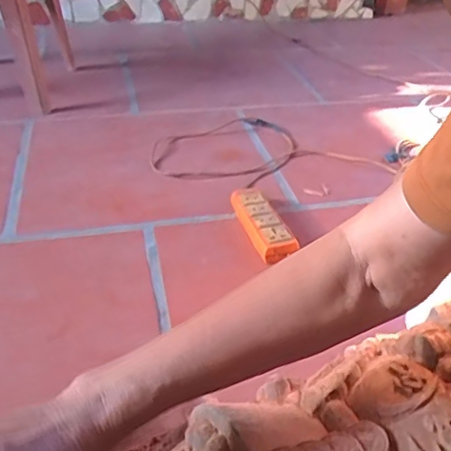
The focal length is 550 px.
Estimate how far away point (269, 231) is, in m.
0.94
